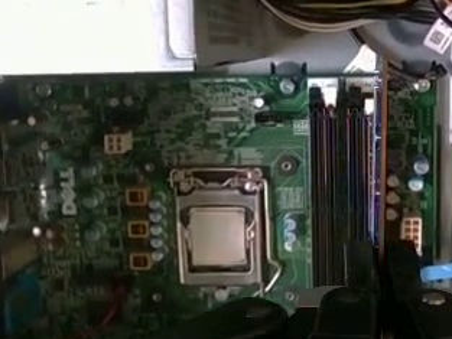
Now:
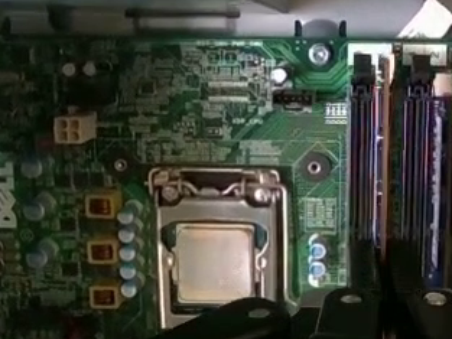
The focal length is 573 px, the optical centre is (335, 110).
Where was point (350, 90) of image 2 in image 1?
[308, 111]
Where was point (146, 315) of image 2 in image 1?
[169, 274]
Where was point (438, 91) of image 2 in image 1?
[368, 111]
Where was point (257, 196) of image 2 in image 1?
[247, 187]
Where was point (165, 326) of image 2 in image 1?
[183, 282]
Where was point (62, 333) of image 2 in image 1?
[110, 289]
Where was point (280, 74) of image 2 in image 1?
[260, 101]
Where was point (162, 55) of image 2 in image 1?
[177, 89]
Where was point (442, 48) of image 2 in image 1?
[373, 80]
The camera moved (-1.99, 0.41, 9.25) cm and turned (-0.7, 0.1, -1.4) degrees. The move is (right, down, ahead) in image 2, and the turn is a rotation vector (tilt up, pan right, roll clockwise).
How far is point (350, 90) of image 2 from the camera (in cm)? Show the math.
Same point in image 1: (308, 111)
Lens distortion: small
With the camera's turn undone = (308, 111) rotated by (0.7, -0.1, 1.4) degrees = (307, 103)
Disparity in x = 307 - 350 = -43 px
Pixels from centre = 307 - 335 = -28 px
Depth = (focal length * move right - pixels from centre * move ahead) / disparity = (573 * (-1.99) - (-28) * 9.25) / (-43) = (-1140.27 - (-259)) / (-43) = -881.27 / (-43) = 20.5 cm
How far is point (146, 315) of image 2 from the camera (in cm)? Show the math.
Same point in image 1: (169, 274)
Lens distortion: small
With the camera's turn undone = (169, 274) rotated by (0.7, -0.1, 1.4) degrees = (165, 262)
Disparity in y = 262 - 315 = -53 px
Pixels from centre = 262 - 110 = 152 px
Depth = (focal length * move down - pixels from centre * move ahead) / disparity = (573 * 0.41 - 152 * 9.25) / (-53) = (234.93 - 1406) / (-53) = -1171.07 / (-53) = 22.1 cm
